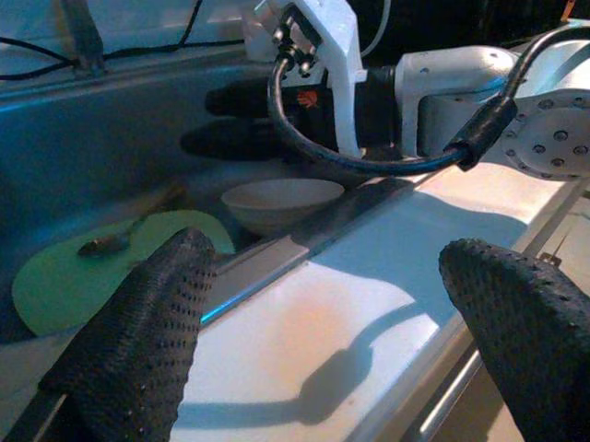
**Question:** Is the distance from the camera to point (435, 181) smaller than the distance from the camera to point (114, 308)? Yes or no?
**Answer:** No

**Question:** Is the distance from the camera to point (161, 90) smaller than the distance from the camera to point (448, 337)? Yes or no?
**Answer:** No

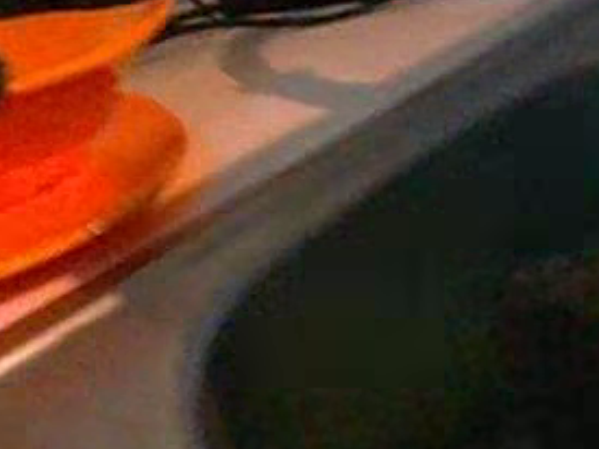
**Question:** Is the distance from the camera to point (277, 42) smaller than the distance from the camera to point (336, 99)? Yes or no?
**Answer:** No

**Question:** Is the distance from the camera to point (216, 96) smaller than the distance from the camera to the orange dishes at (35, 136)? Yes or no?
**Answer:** No

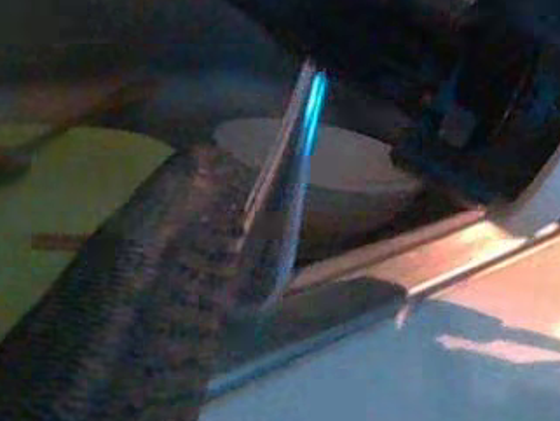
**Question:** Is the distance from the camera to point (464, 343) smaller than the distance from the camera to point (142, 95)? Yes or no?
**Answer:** Yes

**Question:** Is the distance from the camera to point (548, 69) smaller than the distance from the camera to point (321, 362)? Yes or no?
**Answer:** Yes

